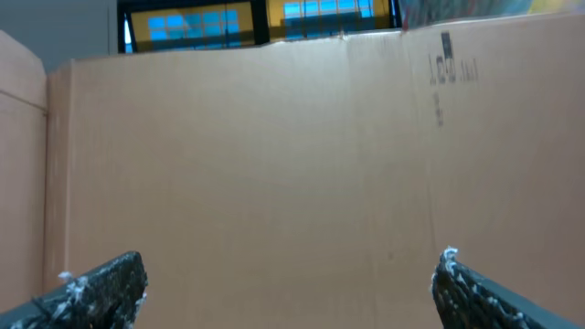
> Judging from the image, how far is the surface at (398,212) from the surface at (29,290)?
~82.1 cm
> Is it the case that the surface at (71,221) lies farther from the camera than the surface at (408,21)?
no
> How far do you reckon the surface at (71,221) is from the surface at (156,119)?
~30.0 cm
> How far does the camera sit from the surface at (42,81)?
~72.9 cm
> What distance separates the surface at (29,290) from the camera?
~63.8 cm
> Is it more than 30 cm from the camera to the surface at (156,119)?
yes
